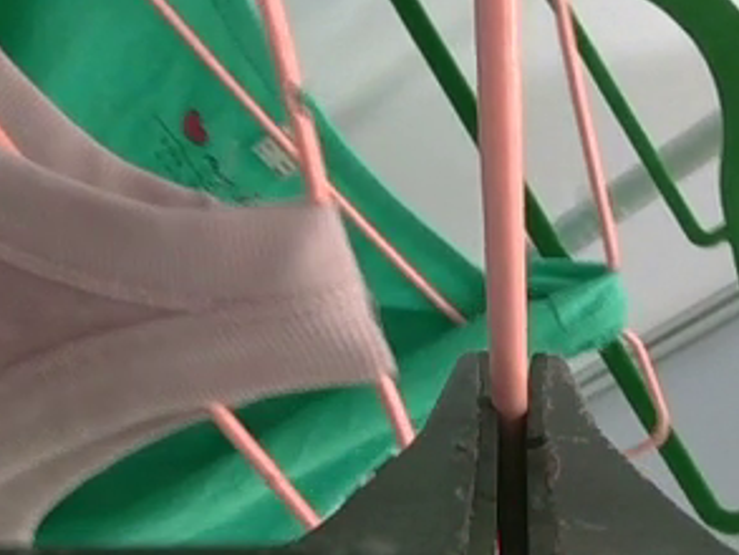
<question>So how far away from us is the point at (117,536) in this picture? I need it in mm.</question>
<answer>414 millimetres</answer>
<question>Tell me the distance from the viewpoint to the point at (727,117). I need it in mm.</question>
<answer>407 millimetres</answer>
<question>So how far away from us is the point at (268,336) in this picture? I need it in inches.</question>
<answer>10.0 inches</answer>
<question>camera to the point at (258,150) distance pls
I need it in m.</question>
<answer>0.343 metres</answer>
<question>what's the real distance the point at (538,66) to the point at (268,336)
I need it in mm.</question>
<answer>477 millimetres</answer>
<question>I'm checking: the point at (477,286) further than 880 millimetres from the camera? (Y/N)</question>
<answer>N</answer>
